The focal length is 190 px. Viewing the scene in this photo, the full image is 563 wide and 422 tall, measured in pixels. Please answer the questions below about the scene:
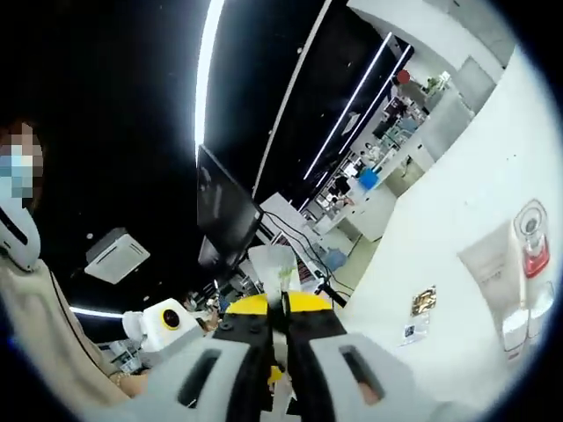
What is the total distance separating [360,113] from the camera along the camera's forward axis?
15.644ft

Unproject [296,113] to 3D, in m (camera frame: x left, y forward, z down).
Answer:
(-0.313, 3.124, -1.810)

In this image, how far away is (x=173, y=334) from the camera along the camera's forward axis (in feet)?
0.453

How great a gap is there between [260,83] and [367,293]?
8.291 ft

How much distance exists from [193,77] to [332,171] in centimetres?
478.9

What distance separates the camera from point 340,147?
17.416 ft

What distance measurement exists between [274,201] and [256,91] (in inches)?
124.29

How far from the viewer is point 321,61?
7.491 feet

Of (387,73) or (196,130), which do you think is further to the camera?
(387,73)

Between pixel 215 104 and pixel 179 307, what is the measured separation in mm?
2249

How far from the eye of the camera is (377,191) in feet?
8.028

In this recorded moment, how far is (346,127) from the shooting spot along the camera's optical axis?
4930 millimetres

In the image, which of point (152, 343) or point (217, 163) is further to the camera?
point (217, 163)

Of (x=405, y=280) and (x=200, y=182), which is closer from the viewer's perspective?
(x=405, y=280)

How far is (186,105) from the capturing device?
1.566m

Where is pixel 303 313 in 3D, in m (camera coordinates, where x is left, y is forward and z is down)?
(-0.012, 0.083, 0.052)

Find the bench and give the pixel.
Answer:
[458, 176]

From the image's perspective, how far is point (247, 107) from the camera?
2.240 m
